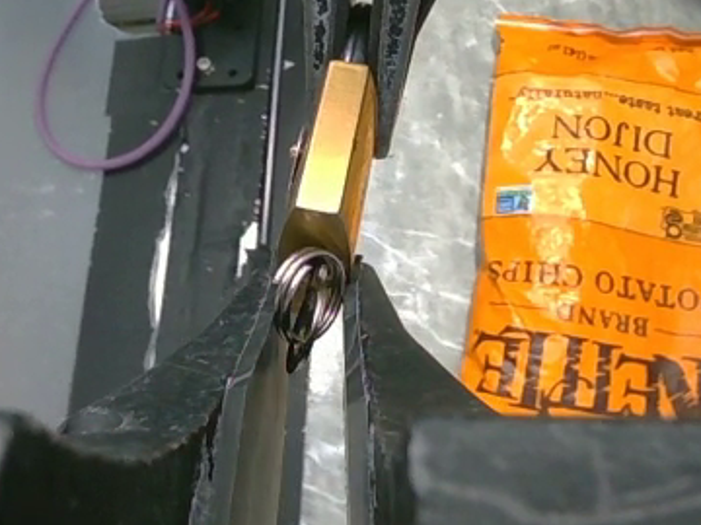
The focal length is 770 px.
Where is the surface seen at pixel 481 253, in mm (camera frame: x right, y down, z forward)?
(83, -6, 487)

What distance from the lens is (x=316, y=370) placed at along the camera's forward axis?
486 mm

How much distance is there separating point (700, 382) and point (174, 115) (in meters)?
0.373

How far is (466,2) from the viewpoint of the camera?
0.542 m

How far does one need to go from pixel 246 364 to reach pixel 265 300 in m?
0.026

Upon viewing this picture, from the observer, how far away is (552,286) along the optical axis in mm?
435

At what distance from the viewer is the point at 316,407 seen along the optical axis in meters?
0.479

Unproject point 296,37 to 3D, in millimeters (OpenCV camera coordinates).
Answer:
(-40, -168, 559)

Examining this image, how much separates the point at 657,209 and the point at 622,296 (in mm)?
61

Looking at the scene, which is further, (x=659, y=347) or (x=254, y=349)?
(x=659, y=347)

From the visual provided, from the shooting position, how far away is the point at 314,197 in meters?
0.120

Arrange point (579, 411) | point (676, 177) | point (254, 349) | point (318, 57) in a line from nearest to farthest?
point (254, 349)
point (318, 57)
point (579, 411)
point (676, 177)

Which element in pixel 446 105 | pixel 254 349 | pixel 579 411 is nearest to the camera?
pixel 254 349

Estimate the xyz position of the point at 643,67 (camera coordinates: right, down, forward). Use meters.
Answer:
(0.186, -0.124, 0.475)

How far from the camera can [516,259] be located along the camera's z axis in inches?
17.61

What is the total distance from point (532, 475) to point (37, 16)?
2.154ft

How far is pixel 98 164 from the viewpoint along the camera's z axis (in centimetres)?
54.3

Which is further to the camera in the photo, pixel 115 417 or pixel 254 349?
pixel 254 349

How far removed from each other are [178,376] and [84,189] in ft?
1.605

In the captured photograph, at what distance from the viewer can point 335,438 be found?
0.472 m

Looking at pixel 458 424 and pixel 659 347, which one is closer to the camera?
pixel 458 424

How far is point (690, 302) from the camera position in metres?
0.441

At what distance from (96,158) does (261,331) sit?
19.05 inches
